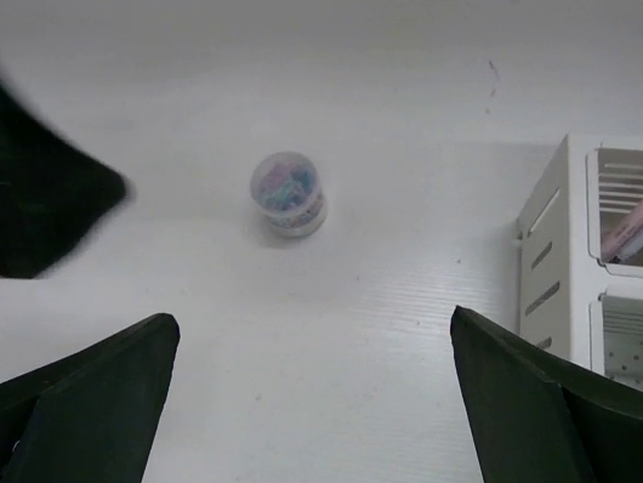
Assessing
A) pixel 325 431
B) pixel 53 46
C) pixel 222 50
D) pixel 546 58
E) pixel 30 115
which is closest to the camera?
pixel 30 115

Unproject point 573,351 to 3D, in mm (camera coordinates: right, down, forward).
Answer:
(133, 58, 248)

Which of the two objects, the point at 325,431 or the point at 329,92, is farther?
the point at 329,92

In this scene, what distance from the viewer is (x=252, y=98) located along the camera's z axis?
1.645 feet

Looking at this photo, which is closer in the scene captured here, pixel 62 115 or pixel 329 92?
pixel 329 92

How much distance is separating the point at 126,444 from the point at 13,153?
5.03 inches

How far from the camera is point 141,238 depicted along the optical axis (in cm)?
46.2

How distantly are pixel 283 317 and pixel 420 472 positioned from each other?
0.164 m

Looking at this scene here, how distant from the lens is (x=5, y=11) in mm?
611

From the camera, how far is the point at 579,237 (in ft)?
0.876

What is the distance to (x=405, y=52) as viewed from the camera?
0.492m

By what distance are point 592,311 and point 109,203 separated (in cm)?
25.6

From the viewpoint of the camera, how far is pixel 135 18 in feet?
1.873

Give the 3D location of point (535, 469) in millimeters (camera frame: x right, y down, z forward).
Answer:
(40, 43, 87)

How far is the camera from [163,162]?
1.609 ft

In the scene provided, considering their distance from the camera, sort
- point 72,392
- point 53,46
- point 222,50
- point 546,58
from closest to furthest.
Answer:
point 72,392 → point 546,58 → point 222,50 → point 53,46

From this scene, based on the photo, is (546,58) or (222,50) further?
(222,50)

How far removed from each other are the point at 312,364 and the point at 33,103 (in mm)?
438

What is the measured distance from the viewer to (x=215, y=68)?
524mm

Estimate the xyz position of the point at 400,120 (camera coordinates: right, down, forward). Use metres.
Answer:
(0.077, -0.116, 0.464)

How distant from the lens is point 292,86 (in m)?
0.499

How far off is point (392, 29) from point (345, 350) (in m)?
0.335

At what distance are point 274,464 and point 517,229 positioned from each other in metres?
0.278
